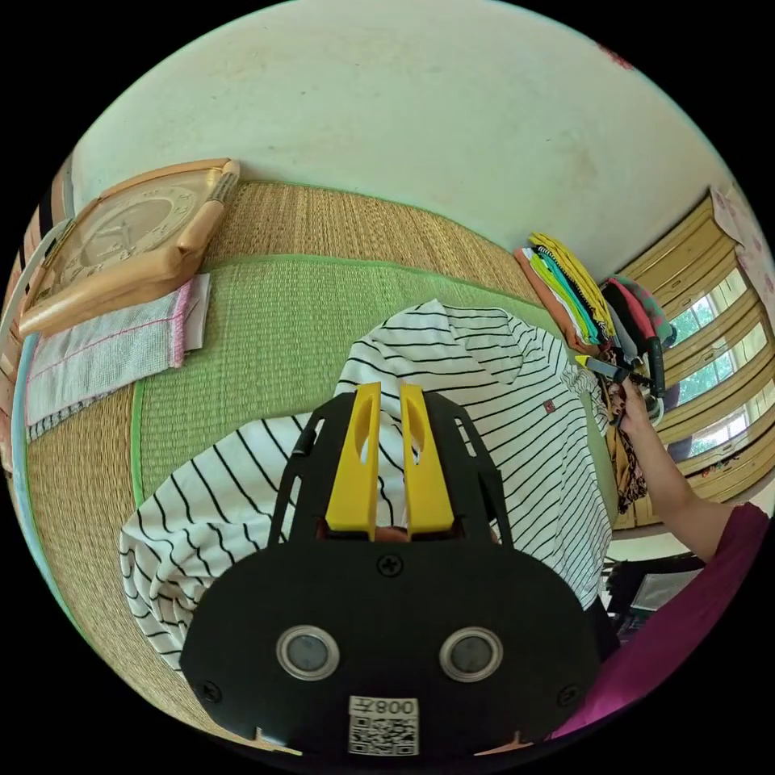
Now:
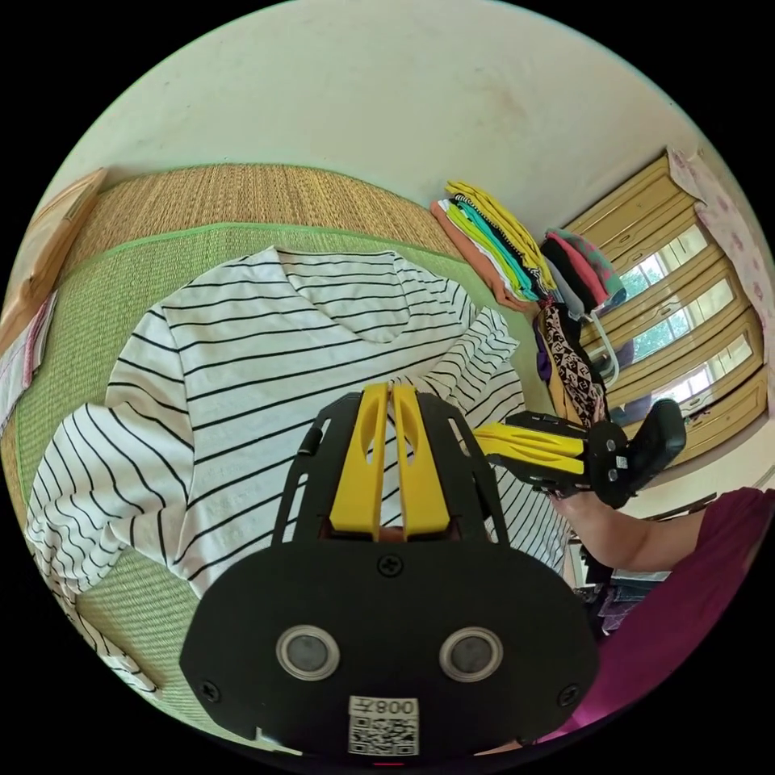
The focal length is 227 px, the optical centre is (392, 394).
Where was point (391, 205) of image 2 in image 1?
[489, 253]
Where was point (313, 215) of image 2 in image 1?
[444, 263]
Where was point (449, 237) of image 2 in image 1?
[531, 284]
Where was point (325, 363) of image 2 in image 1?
[480, 396]
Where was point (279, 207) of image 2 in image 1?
[420, 253]
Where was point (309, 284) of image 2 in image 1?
[462, 335]
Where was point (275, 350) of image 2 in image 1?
[453, 383]
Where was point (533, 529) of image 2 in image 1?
[584, 537]
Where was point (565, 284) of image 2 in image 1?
[623, 329]
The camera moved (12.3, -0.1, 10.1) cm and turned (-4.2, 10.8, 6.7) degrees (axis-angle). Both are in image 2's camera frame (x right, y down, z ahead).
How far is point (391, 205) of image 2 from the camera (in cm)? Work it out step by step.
Match in image 1: (489, 253)
Lens distortion: too large to triangulate
Depth ≈ 43.8 cm
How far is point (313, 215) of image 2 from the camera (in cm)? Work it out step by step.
Match in image 1: (444, 263)
Lens distortion: too large to triangulate
Depth ≈ 28.3 cm
